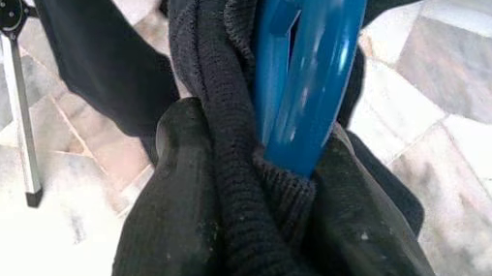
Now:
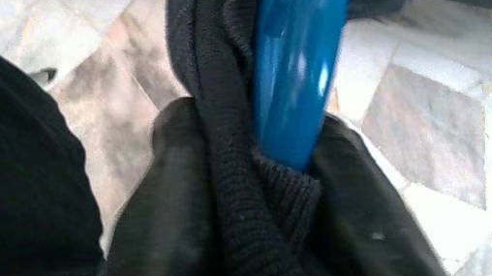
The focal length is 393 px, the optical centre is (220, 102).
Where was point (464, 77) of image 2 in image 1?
[491, 25]
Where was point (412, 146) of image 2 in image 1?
[447, 84]
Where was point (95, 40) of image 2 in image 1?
[145, 7]
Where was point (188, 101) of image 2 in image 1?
on the gripper
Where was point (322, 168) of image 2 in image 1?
on the gripper
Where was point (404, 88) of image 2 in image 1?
[434, 36]
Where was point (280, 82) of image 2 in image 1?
on the gripper
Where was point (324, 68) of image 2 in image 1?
moved
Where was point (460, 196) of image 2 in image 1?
out of view
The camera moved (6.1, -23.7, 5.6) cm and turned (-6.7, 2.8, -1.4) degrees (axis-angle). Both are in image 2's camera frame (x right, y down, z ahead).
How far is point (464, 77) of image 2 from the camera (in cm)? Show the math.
Same point in image 1: (491, 25)
Lens distortion: small
With the camera's turn undone = (491, 25) rotated by (6.7, -2.8, 1.4) degrees = (473, -14)
Shift in y = -14 - 77 = -91 px
Pixels from centre = -14 - 102 = -116 px
Depth = (focal length · move down - pixels from centre · move ahead) / shift = (393 · (-23.7) - (-116) · 5.6) / (-91) = (-9314.1 - (-649.6)) / (-91) = -8664.5 / (-91) = 95.2 cm
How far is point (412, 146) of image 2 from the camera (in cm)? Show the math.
Same point in image 1: (447, 84)
Lens distortion: small
With the camera's turn undone = (447, 84) rotated by (6.7, -2.8, 1.4) degrees = (425, 44)
Shift in y = 44 - 146 = -102 px
Pixels from centre = 44 - 102 = -58 px
Depth = (focal length · move down - pixels from centre · move ahead) / shift = (393 · (-23.7) - (-58) · 5.6) / (-102) = (-9314.1 - (-324.8)) / (-102) = -8989.3 / (-102) = 88.1 cm
